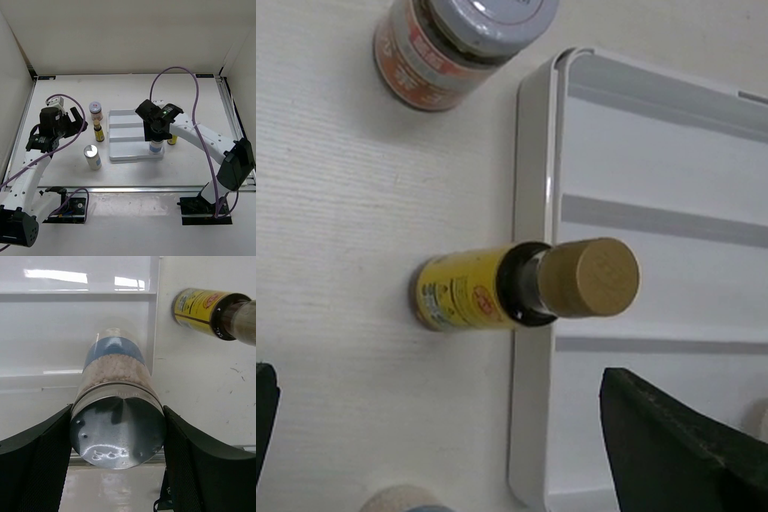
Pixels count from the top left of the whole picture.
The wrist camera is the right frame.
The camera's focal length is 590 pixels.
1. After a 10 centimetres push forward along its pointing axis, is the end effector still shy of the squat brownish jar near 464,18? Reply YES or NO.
YES
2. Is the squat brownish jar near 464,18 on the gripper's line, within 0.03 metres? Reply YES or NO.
YES
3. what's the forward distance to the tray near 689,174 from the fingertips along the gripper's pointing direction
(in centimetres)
25.3
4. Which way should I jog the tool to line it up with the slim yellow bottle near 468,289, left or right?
right
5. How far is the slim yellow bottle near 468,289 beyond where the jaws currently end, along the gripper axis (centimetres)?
9.4
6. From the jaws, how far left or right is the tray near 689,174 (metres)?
0.167 to the right
